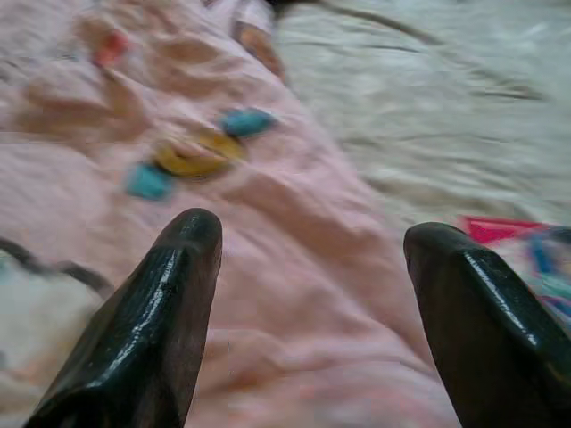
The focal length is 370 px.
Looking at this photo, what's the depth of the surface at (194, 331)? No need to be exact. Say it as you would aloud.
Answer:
Seven centimetres
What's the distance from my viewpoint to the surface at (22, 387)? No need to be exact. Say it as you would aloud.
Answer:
Nineteen centimetres
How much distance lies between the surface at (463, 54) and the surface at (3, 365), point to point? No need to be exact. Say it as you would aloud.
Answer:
Sixty-seven centimetres
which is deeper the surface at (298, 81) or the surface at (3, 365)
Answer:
The surface at (298, 81)
